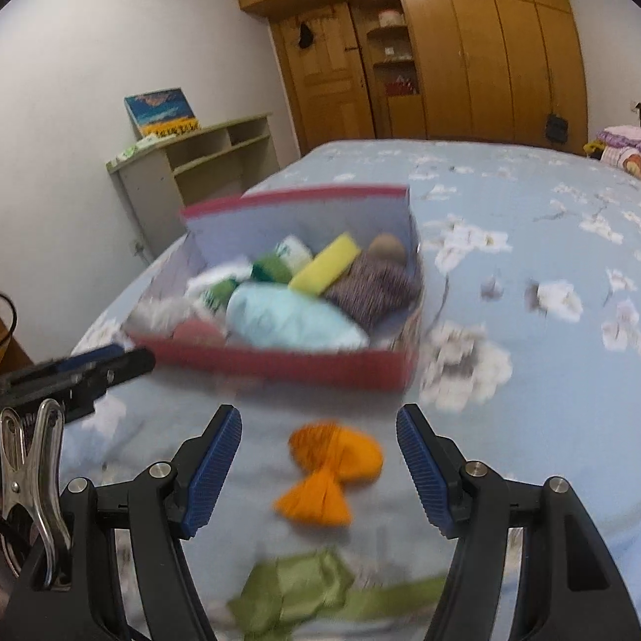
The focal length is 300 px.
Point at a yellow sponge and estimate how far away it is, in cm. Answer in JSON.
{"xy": [335, 259], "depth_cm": 26.3}
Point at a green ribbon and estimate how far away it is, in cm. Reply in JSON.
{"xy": [294, 590], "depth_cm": 12.0}
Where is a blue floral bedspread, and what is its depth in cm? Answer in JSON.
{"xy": [554, 261], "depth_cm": 28.9}
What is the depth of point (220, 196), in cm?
193.7
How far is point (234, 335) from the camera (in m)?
0.273
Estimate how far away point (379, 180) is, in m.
0.599
